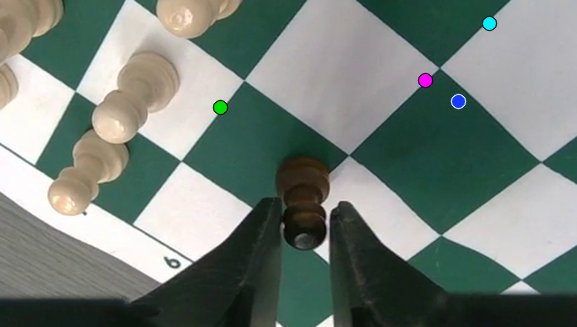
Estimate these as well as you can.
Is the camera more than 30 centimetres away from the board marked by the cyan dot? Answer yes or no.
no

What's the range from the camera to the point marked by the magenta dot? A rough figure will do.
roughly 14 centimetres

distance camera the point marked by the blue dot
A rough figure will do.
roughly 14 centimetres

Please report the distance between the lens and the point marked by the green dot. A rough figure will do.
roughly 15 centimetres

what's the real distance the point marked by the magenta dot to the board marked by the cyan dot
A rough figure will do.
roughly 2 centimetres

